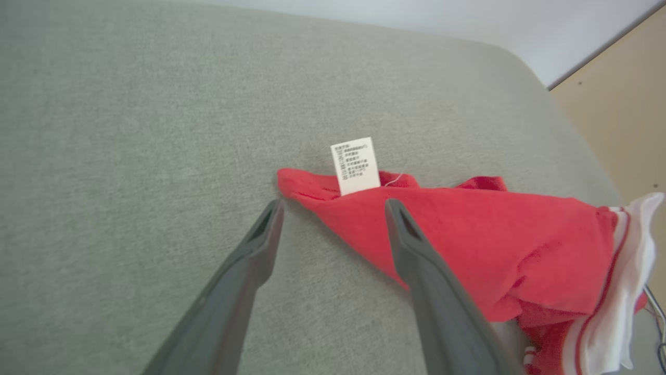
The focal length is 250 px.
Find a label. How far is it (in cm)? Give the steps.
Position in the image: (355, 160)
Endpoints: (350, 141), (361, 190)
Apparent size = √((361 − 350)² + (190 − 141)²) = 50 px
Real size ≈ 2.9 cm
Distance from the camera = focal length × real size / apparent size = 250 × 2.9 / 50 = 14.5 cm
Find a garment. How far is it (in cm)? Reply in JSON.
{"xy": [530, 246], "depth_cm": 14.2}
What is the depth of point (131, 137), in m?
0.151
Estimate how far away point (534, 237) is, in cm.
14.4
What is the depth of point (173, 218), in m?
0.141
